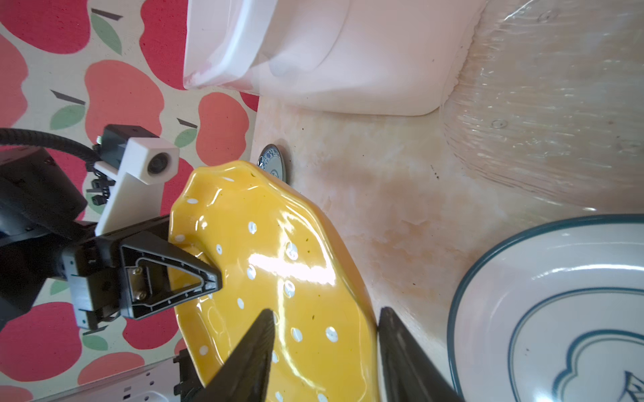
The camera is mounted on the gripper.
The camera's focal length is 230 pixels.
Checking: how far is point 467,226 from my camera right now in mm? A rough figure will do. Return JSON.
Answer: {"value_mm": 180}
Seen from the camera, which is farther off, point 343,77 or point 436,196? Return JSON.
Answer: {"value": "point 436,196"}
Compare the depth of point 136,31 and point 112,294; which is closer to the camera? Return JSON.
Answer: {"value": "point 112,294"}
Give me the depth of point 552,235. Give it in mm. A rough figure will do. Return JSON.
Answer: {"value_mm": 130}
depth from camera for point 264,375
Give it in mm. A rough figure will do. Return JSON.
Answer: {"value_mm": 81}
